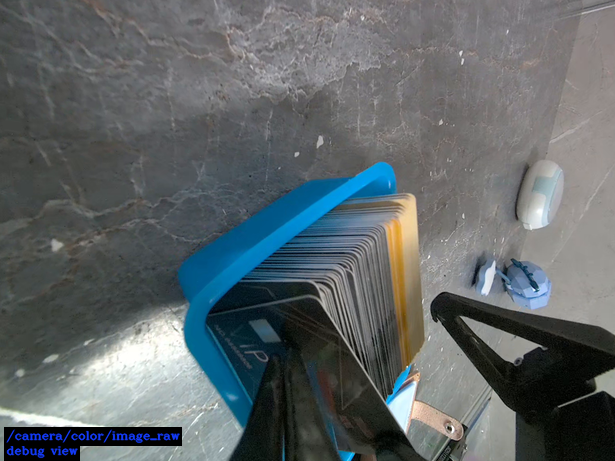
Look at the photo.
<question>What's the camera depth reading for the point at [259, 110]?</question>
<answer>0.108 m</answer>
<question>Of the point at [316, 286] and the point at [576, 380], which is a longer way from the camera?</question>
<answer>the point at [576, 380]</answer>
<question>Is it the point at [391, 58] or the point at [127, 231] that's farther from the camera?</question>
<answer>the point at [391, 58]</answer>
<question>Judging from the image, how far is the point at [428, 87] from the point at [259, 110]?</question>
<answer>0.148 m</answer>
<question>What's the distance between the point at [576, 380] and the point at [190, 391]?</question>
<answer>0.196 m</answer>
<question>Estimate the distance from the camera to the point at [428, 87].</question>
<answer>0.196 m</answer>
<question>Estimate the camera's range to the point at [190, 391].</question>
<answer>0.115 m</answer>
